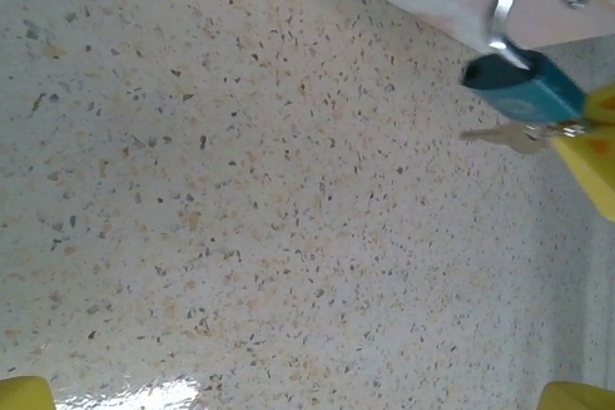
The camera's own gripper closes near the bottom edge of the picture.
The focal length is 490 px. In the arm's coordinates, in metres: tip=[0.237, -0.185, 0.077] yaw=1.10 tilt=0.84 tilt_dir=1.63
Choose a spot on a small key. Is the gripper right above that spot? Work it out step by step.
Small key: pixel (514, 134)
Going straight down, the gripper lands at: (134, 329)
Offset right in the picture ≈ 0.101 m
Offset up in the picture ≈ 0.057 m
Picture right, in the arm's axes = (cos(yaw), sin(yaw)) = (cos(1.10), sin(1.10)) = (0.454, 0.891)
Picture up, in the arm's axes = (-sin(yaw), cos(yaw)) = (-0.891, 0.454)
Move = offset right · picture right + offset up · picture up = 0.101 · (0.454, 0.891) + 0.057 · (-0.891, 0.454) = (-0.005, 0.116) m
Target = tip + move = (0.237, -0.185) + (-0.005, 0.116) = (0.232, -0.069) m
Length of the move = √((-0.005)² + 0.116²) = 0.116 m
Lined up (within 0.02 m)? 0.116 ≥ 0.02, so no
